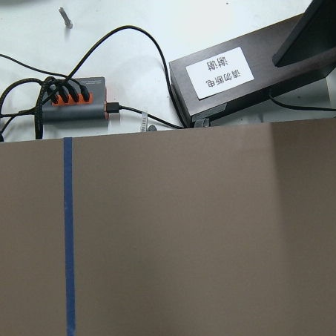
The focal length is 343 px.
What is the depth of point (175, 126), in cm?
51.1
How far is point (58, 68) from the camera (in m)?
0.529
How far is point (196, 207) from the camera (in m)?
0.404
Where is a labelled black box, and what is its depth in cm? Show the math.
Location: (249, 74)
Endpoints: (245, 35), (268, 97)
Span in the image = √((268 − 245)² + (97 − 35)²) = 66 px
True span ≈ 9.0 cm
Depth = focal length × true span / span in the image = 343 × 9.0 / 66 = 46.8 cm
